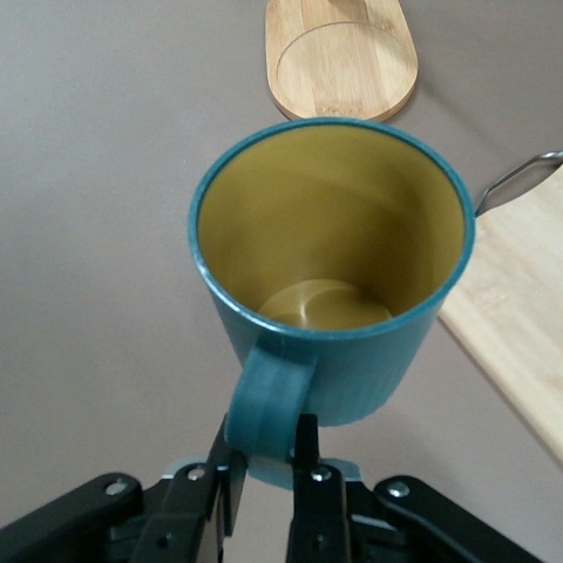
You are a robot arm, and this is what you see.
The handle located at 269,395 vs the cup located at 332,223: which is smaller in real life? the handle
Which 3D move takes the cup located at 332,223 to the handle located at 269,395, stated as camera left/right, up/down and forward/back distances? 0.022 meters left, 0.056 meters down, 0.071 meters back
